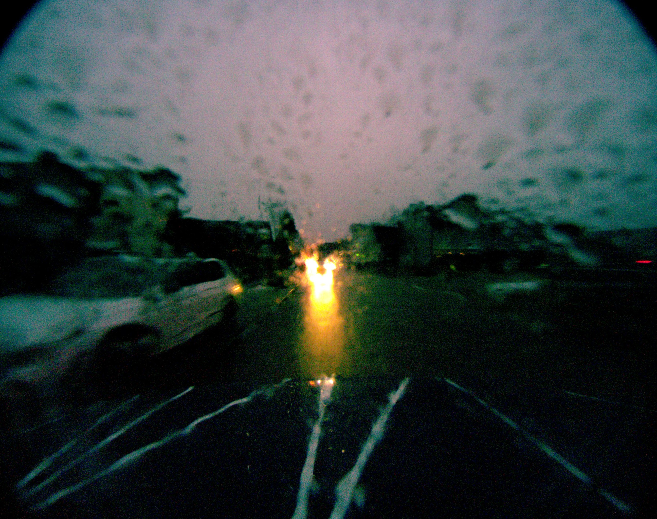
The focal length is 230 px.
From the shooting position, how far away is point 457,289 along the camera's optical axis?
35.9 feet

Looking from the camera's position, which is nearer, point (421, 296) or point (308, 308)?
point (308, 308)

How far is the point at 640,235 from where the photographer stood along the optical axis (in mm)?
56205

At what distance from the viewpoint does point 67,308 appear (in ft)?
7.74

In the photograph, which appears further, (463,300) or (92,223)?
(92,223)

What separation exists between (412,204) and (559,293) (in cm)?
3619

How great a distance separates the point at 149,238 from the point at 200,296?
81.7 feet

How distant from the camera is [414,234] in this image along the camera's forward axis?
1523 inches

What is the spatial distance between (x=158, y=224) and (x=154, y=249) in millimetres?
2738

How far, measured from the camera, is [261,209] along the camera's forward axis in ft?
62.0

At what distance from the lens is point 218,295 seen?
15.6ft

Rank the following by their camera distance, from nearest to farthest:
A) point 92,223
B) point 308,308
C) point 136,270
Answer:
point 136,270 → point 308,308 → point 92,223

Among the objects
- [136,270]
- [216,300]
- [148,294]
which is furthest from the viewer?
[216,300]

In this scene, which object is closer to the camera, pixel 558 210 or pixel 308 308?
pixel 308 308

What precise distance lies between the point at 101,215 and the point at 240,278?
44.4 feet

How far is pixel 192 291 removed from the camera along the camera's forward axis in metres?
3.92

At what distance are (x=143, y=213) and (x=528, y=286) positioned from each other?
98.4 ft

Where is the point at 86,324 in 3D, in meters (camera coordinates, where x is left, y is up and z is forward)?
(2.55, -0.65, 2.42)

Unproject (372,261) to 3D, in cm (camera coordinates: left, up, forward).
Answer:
(-1045, 19, 5575)

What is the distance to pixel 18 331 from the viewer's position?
2183mm

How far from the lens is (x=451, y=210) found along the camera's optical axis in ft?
127

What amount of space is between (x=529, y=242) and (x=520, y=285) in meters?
37.6

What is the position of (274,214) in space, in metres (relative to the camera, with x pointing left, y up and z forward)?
(3.48, 2.95, 14.40)
